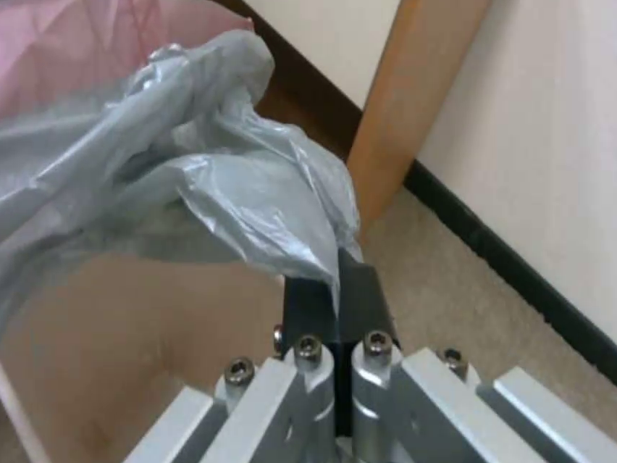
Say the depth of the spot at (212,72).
Approximately 14.0 cm.

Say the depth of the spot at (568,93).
Approximately 52.1 cm.

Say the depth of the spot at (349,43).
Approximately 32.4 cm.

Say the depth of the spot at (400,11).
Approximately 28.5 cm.

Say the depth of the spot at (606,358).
Approximately 63.5 cm.

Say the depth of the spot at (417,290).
Approximately 64.9 cm.

